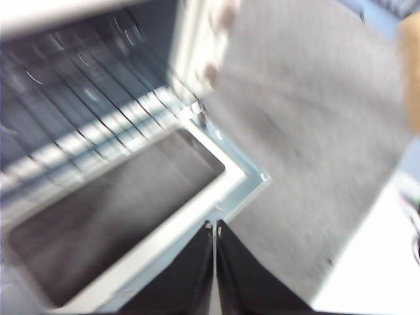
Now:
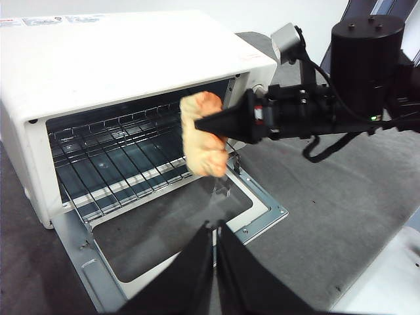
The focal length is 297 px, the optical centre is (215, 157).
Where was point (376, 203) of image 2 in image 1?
[366, 147]
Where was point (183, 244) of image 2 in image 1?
[141, 232]
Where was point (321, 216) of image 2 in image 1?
[306, 171]
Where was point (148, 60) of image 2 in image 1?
out of view
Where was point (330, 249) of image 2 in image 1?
[317, 211]
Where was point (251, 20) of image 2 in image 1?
out of view
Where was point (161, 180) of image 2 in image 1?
[100, 149]
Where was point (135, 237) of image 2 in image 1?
[72, 232]
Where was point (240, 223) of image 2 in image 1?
[211, 199]
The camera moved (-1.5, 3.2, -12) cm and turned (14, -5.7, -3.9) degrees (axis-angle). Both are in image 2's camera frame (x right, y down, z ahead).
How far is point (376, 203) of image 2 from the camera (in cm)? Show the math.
Match in image 1: (366, 147)
Lens distortion: small
Without the rotation = (366, 147) rotated by (-14, 5.7, 3.9) degrees = (408, 235)
Shift in x = 408 - 376 = 32 px
Pixels from centre = 408 - 215 = 193 px
Depth = (focal length * move right - pixels from centre * move ahead) / shift = (297 * (-1.5) - 193 * (-12)) / 32 = (-445.5 - (-2316)) / 32 = 1870.5 / 32 = 58.5 cm
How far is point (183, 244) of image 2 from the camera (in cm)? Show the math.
Match in image 1: (141, 232)
Lens distortion: small
Without the rotation = (141, 232) rotated by (-14, 5.7, 3.9) degrees = (158, 309)
Shift in y = 309 - 244 = 65 px
Pixels from centre = 309 - 157 = 152 px
Depth = (focal length * move down - pixels from centre * move ahead) / shift = (297 * 3.2 - 152 * (-12)) / 65 = (950.4 - (-1824)) / 65 = 2774.4 / 65 = 42.7 cm
